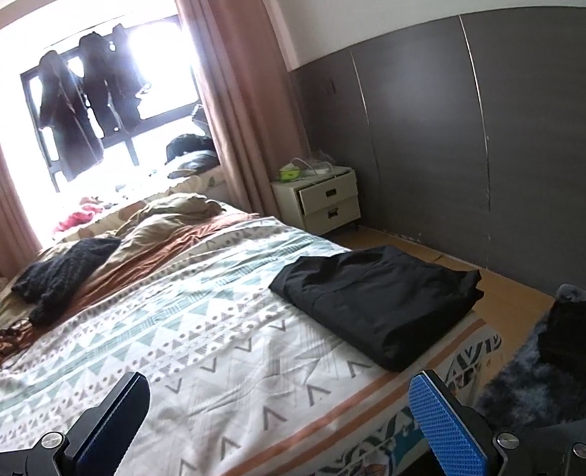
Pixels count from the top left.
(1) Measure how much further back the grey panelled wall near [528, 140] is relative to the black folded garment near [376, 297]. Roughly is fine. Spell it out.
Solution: Thirty-four centimetres
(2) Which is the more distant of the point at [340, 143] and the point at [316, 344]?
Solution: The point at [340, 143]
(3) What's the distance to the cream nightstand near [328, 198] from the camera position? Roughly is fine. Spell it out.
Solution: One hundred eighty-four centimetres
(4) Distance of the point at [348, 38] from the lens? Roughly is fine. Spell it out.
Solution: One hundred fifty-one centimetres
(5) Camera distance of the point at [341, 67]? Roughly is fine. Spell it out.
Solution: One hundred sixty-five centimetres
